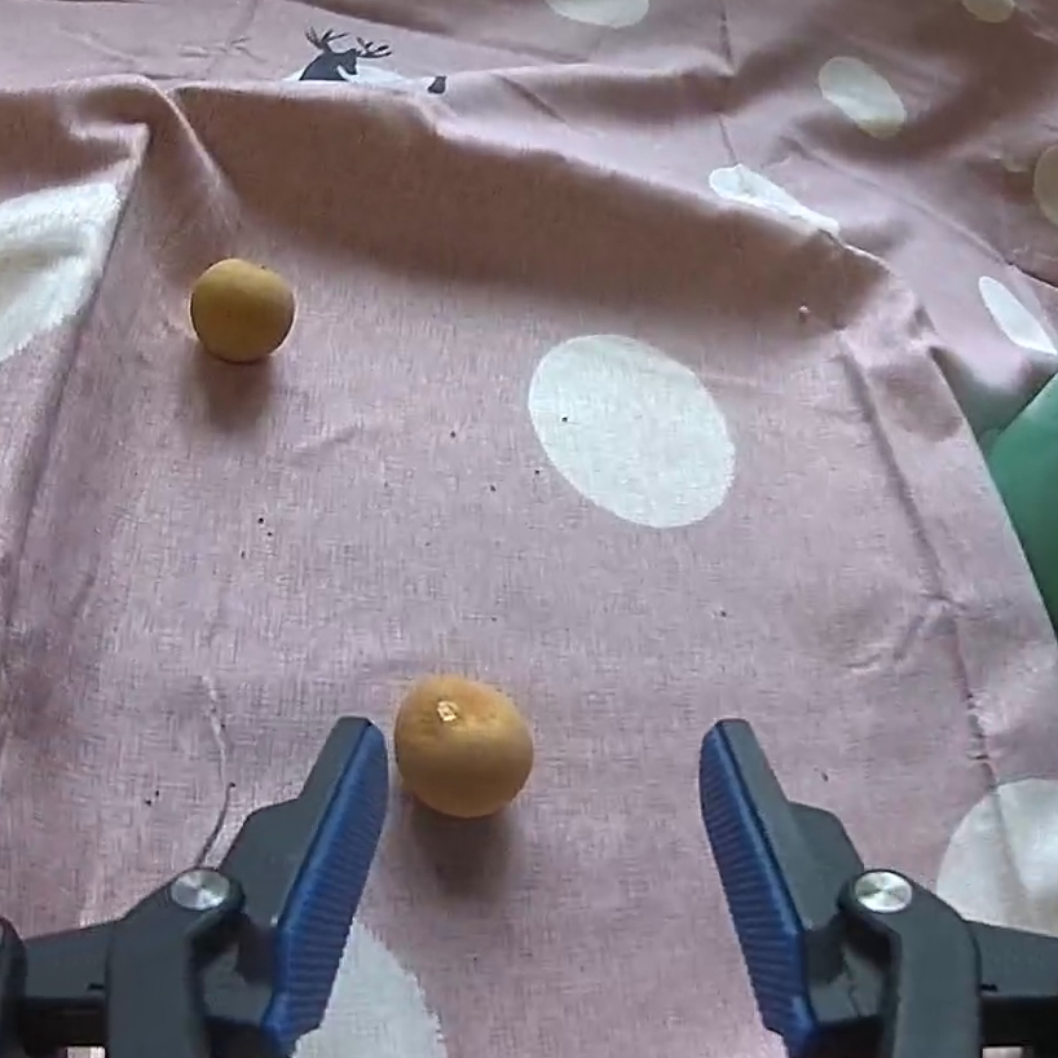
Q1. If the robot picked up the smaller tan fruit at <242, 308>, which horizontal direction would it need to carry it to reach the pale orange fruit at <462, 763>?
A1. right

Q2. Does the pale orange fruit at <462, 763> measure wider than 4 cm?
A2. No.

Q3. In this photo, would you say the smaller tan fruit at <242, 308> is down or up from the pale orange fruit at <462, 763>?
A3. up

